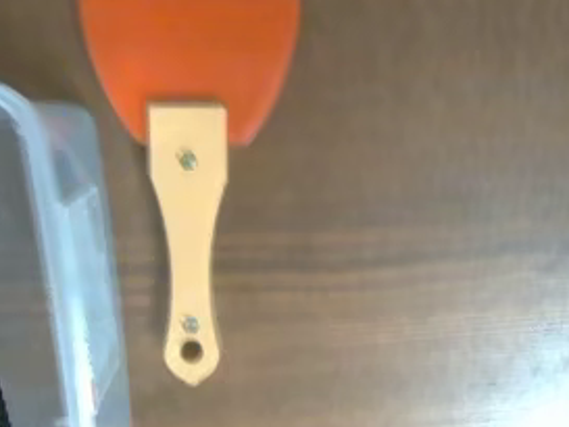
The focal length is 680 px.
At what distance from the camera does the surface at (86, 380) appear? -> The surface at (86, 380) sits about 24.0 centimetres away.
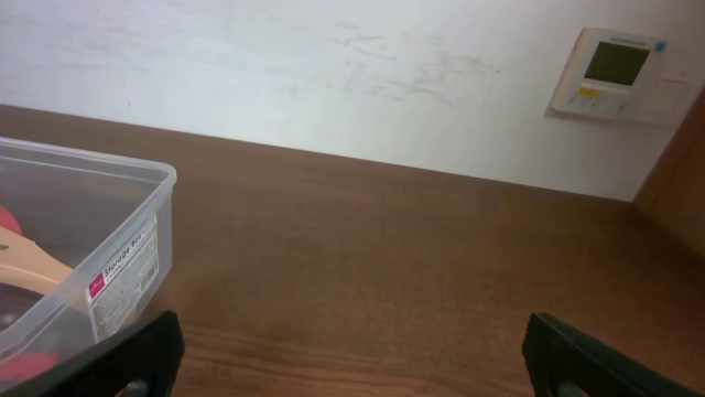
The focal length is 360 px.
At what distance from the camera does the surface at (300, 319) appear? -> The surface at (300, 319) sits about 30.8 centimetres away.
